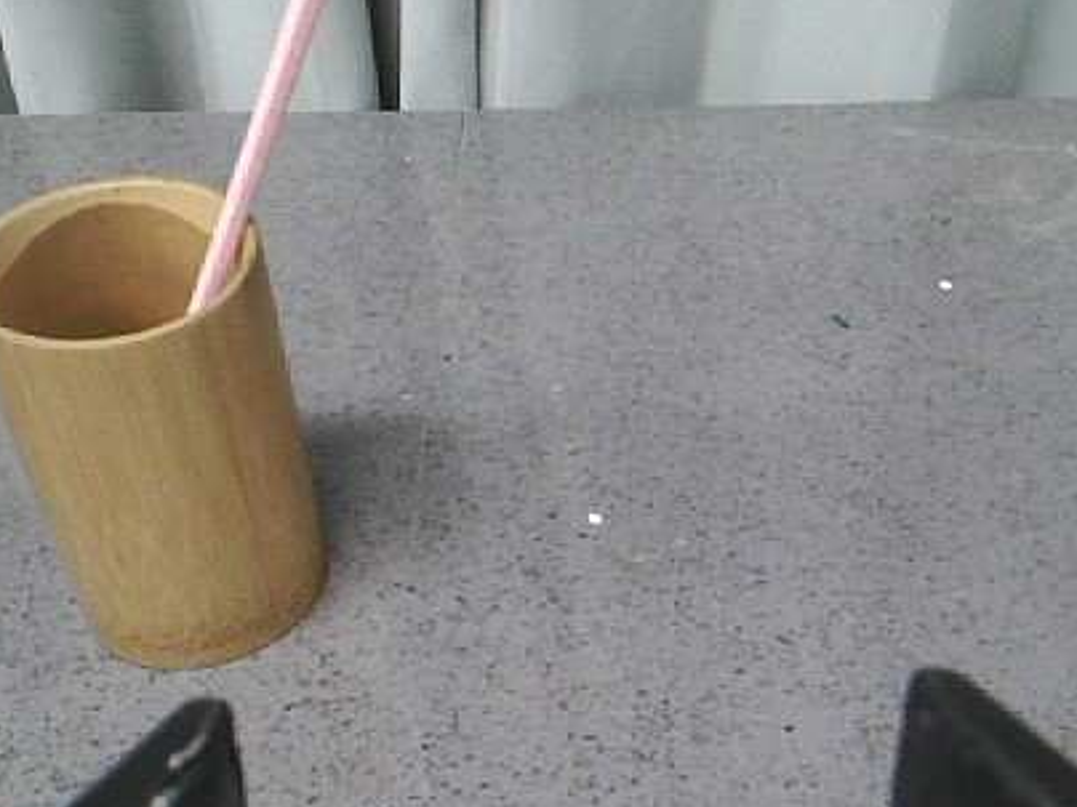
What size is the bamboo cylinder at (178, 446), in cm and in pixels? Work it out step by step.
Physical size ≈ 14.7 cm
Opposite edges: (78, 188), (256, 647)
Size in the image = √((256 - 78)² + (647 - 188)²) = 492 px
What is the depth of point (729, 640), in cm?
41.6
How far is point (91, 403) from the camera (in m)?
0.334
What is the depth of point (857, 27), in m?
0.677
